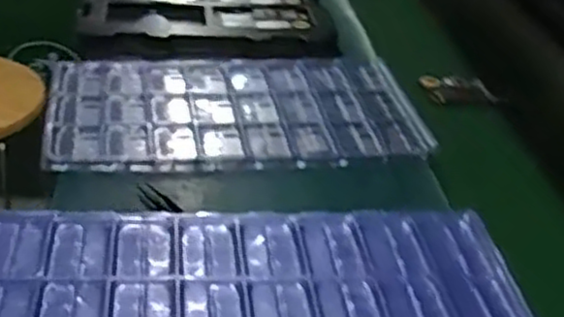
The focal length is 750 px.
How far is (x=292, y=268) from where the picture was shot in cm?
55.2

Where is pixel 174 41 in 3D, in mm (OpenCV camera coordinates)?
(-134, -147, 928)

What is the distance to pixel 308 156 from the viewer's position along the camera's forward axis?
738mm

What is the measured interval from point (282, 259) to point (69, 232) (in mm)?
160

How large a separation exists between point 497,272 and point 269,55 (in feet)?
1.458

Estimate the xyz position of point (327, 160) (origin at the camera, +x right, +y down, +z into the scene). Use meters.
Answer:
(0.044, 0.002, 0.742)

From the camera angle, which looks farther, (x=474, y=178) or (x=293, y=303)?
(x=474, y=178)

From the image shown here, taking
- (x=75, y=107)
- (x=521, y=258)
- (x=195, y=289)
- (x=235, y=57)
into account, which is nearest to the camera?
(x=195, y=289)

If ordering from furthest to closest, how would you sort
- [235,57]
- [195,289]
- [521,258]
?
[235,57] > [521,258] > [195,289]

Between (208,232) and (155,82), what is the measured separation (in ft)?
1.018

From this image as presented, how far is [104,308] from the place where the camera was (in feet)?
1.631

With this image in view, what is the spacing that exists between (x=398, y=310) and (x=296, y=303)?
0.071 metres

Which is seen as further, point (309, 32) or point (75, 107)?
point (309, 32)

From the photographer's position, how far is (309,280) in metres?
0.541

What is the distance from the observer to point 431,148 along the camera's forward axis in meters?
0.774

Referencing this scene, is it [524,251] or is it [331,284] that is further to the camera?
[524,251]

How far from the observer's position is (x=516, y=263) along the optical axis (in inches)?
27.30

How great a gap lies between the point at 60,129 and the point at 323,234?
30.1cm

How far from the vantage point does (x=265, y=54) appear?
3.038ft

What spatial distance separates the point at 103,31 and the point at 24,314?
0.492 metres

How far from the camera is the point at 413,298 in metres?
0.540

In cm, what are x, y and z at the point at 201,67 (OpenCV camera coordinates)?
(-9.6, -10.7, 87.8)

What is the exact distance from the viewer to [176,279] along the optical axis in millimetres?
525
